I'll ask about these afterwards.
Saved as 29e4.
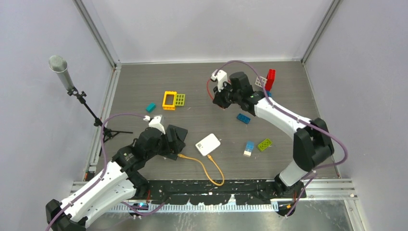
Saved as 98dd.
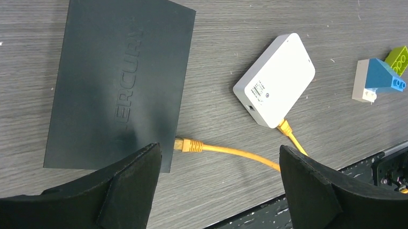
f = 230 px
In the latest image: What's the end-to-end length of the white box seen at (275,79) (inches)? 4.2 in.
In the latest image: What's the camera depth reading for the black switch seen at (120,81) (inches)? About 7.6 in.
